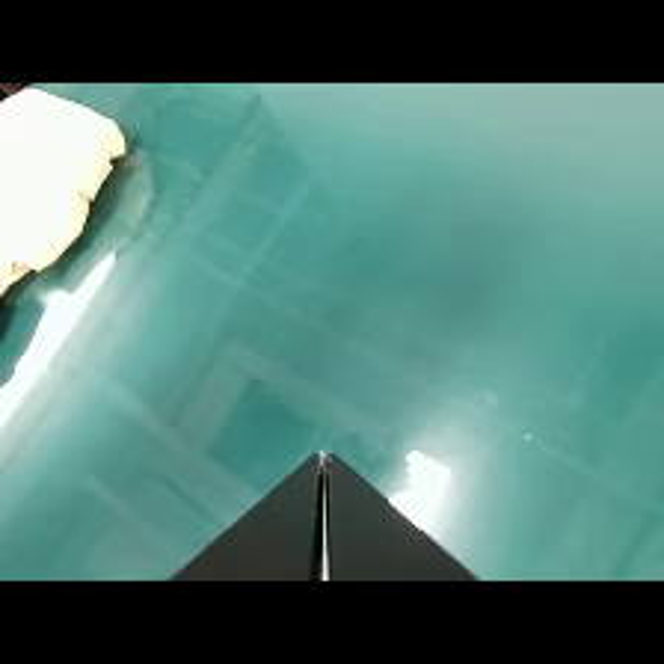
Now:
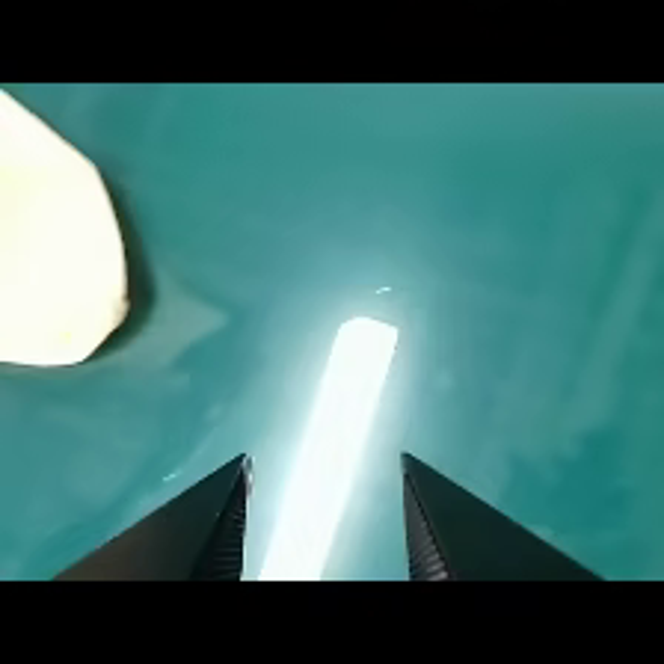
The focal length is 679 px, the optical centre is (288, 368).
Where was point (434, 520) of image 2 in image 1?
on the gripper
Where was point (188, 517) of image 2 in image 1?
on the gripper
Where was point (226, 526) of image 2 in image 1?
on the gripper
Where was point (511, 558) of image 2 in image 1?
on the gripper
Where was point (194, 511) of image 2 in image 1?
on the gripper
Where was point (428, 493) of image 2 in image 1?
on the gripper
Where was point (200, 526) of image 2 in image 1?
on the gripper
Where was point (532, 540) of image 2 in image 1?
on the gripper
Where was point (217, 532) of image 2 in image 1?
on the gripper
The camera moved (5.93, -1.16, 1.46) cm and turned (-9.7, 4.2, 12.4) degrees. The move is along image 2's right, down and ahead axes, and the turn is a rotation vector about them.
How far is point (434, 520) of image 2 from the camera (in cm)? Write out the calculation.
Match in image 1: it moves with the camera, so can't triangulate
Depth by eye ≈ 13.0 cm
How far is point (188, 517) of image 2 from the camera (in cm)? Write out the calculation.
Match in image 1: it moves with the camera, so can't triangulate
Depth by eye ≈ 12.9 cm
